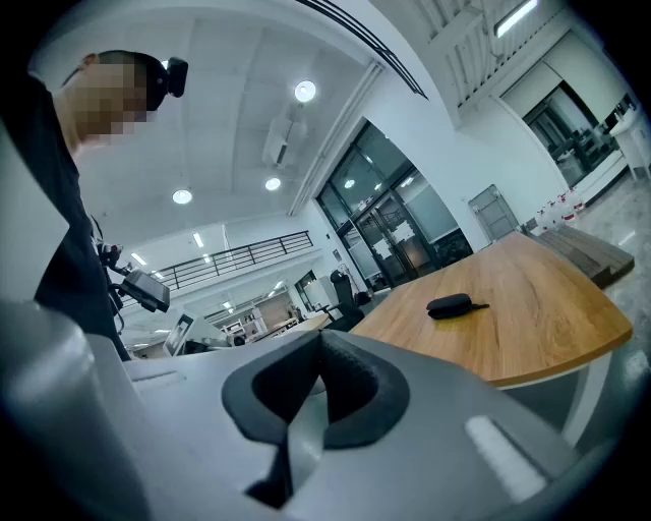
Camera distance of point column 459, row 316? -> About 0.35 m.
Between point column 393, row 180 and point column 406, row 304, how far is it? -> About 3.52 m.
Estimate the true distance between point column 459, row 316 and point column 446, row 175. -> About 3.17 m.
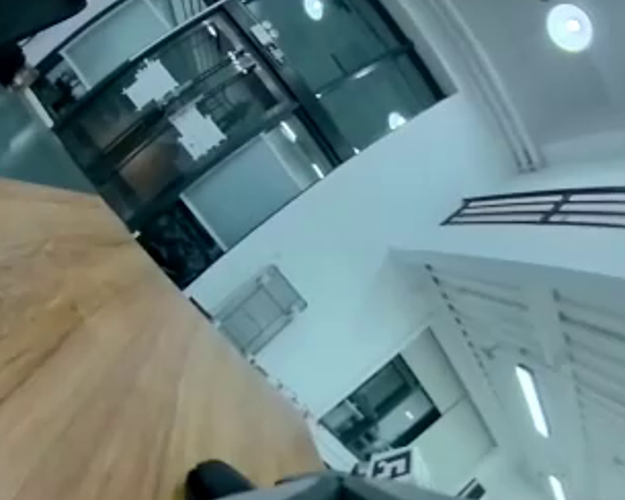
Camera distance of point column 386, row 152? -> About 3.47 m.
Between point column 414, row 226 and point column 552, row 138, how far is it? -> About 2.03 m.
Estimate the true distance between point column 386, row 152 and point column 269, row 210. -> About 1.45 m.
